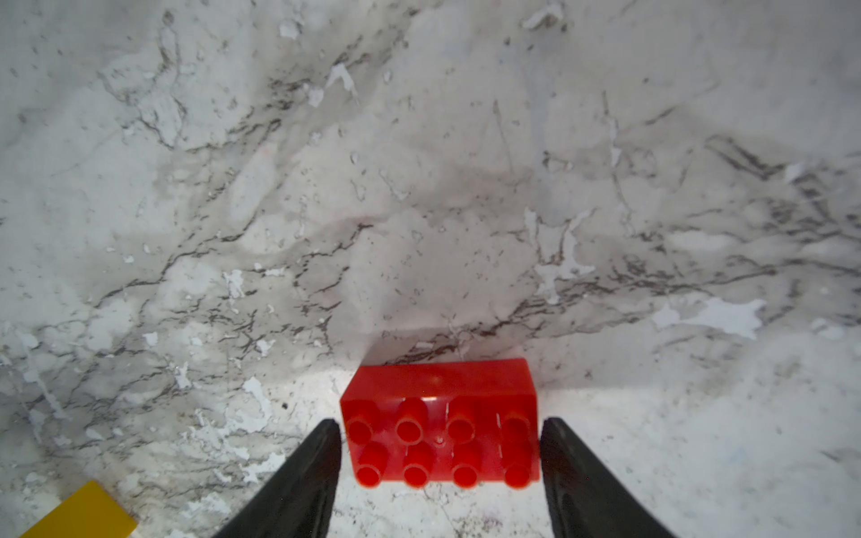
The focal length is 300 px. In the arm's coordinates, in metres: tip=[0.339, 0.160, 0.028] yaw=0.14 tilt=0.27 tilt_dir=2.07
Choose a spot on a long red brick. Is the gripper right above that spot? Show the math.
Long red brick: at (440, 409)
Where the gripper would land: (434, 437)
Gap right in the image: about 0.001 m
Gap up in the image: about 0.009 m
Image right, in the arm's axes = (cos(yaw), sin(yaw)) = (cos(0.14), sin(0.14)) = (0.990, 0.140)
Image up, in the arm's axes = (-sin(yaw), cos(yaw)) = (-0.140, 0.990)
Move = gap right * image right + gap up * image up = 0.001 * (0.990, 0.140) + 0.009 * (-0.140, 0.990) = (0.000, 0.009) m
Goal = tip + move = (0.339, 0.160) + (0.000, 0.009) = (0.339, 0.169) m
Length of the move = sqrt(0.000^2 + 0.009^2) = 0.009 m
Lined up (within 0.02 m)? 0.009 < 0.02, so yes
